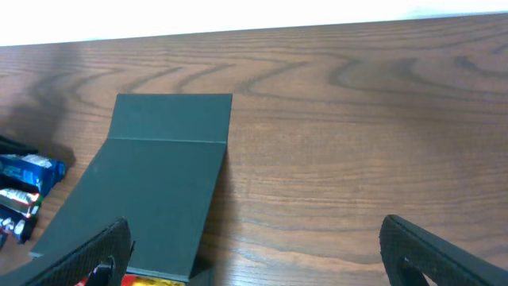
To bring the tool in line with the shiny blue foil packet @ [37, 170], nudge it left.
To be level with the shiny blue foil packet @ [37, 170], the gripper must still advance 246 millimeters.
